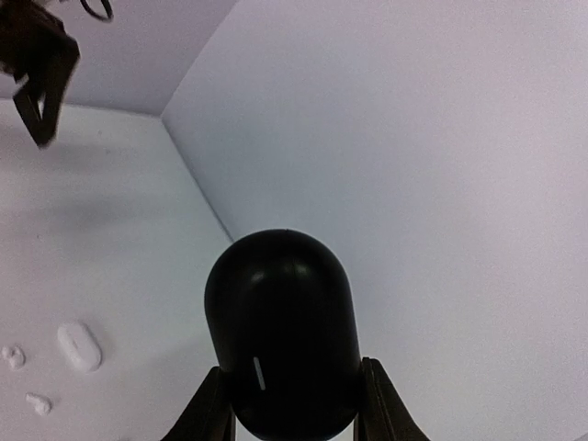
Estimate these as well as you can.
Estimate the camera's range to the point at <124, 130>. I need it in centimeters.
63.2 centimeters

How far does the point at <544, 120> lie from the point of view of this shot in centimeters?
34.2 centimeters

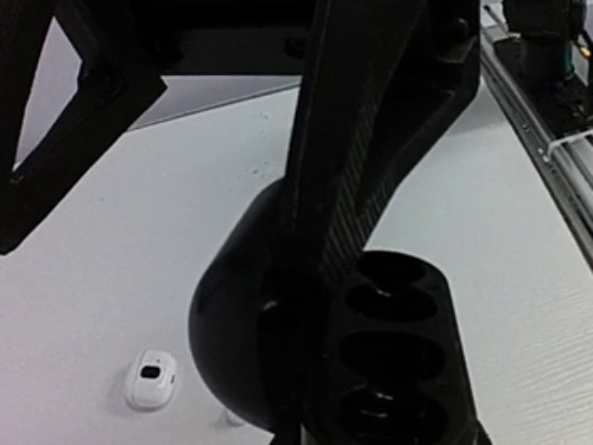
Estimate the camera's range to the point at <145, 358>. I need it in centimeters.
49.6 centimeters

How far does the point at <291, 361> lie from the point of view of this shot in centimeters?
8.8 centimeters

